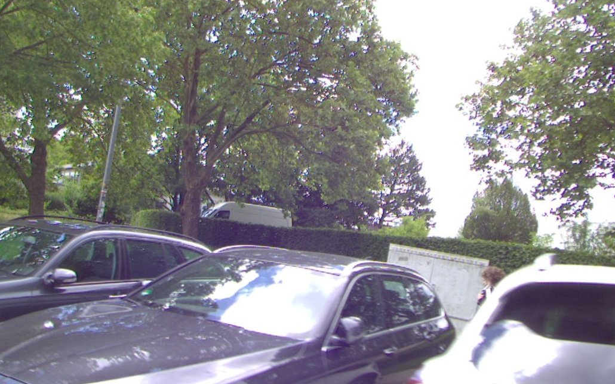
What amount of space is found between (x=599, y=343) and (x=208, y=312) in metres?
3.67

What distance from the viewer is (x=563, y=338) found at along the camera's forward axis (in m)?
1.77

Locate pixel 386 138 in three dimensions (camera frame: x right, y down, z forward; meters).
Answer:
(2.39, -1.55, 18.38)

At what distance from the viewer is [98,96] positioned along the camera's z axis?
8858 millimetres

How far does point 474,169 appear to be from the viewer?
1714 centimetres

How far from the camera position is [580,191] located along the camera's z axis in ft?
50.5

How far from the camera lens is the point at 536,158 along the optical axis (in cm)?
1526

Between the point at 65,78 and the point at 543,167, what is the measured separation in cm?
1137

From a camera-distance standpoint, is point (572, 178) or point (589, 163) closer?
point (572, 178)

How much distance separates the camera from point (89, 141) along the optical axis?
1313 inches

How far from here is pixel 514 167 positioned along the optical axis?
15112 mm

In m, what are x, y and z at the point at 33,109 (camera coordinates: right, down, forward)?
(-4.31, -1.23, 9.27)

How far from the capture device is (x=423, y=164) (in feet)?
170

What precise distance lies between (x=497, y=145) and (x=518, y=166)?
190 cm

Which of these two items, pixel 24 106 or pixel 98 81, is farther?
pixel 24 106

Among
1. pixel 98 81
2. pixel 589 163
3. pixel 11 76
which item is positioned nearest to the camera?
pixel 11 76

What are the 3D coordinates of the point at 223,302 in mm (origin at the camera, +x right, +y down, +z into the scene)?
(-703, 896, 4839)

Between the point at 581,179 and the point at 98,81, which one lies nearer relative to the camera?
the point at 98,81

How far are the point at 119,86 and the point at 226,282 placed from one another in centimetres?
496

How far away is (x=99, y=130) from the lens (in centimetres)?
3017

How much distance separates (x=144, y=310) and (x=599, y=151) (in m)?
14.9

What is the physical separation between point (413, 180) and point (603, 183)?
117 ft

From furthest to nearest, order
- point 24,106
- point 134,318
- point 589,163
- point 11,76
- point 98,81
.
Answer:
1. point 589,163
2. point 24,106
3. point 98,81
4. point 11,76
5. point 134,318
